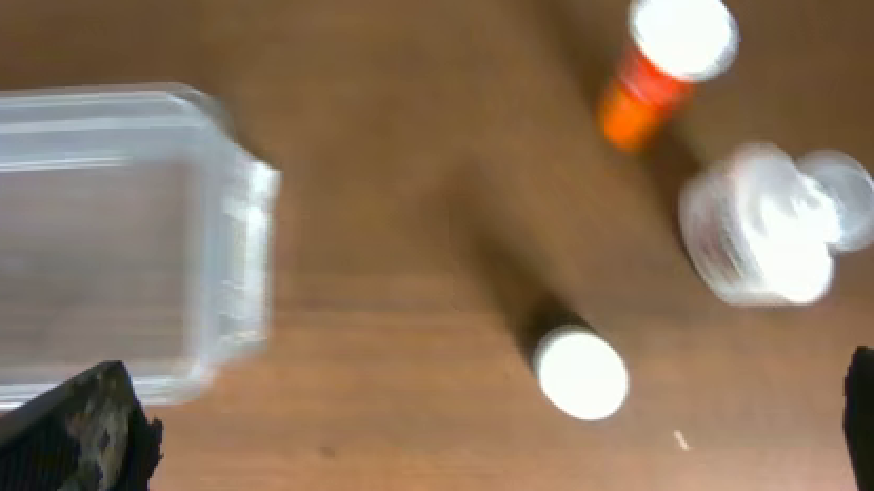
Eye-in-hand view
> How far are the tips of the gripper jaws from the container at pixel (x=32, y=226)?
A: 898 mm B: 378 mm C: 245 mm D: 583 mm
B
